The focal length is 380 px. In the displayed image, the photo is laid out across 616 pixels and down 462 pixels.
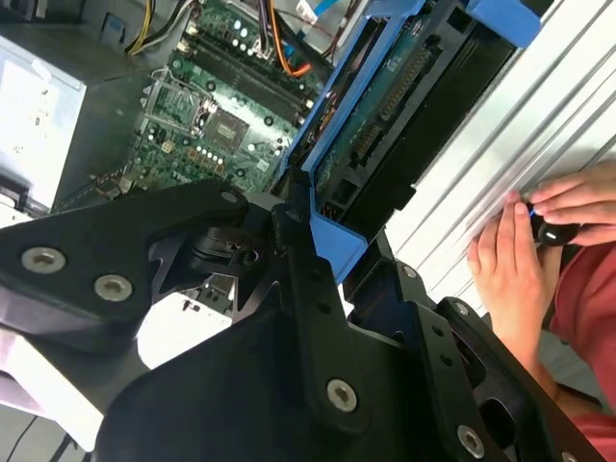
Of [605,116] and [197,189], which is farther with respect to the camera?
[605,116]

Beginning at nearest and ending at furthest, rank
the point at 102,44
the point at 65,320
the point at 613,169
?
the point at 65,320, the point at 102,44, the point at 613,169

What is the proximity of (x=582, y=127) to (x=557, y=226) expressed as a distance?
4.69 inches

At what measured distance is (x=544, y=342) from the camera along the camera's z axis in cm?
85.5

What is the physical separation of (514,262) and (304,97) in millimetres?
326

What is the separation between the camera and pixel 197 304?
1.234 ft

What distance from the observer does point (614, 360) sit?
1.882 ft

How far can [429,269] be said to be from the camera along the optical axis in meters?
0.55

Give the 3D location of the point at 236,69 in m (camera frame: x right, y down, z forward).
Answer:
(-0.076, -0.173, 0.412)

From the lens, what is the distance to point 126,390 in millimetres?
57

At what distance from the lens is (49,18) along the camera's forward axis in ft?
1.18

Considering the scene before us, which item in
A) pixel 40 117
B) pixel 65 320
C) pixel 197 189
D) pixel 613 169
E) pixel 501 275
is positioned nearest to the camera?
pixel 65 320

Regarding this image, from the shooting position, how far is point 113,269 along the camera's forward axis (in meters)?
0.07

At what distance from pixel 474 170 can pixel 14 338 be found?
49.3 centimetres

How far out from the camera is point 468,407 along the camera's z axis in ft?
0.24

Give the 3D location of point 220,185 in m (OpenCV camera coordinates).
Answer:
(-0.025, -0.013, 0.110)

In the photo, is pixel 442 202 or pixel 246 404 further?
pixel 442 202

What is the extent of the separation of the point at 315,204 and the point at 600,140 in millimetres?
473

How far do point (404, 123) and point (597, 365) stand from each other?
703 mm

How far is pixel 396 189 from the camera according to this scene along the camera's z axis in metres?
0.13

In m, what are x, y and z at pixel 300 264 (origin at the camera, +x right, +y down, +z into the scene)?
(-0.001, 0.008, 0.089)

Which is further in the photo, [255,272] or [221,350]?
[255,272]

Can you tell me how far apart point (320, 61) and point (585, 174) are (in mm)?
322
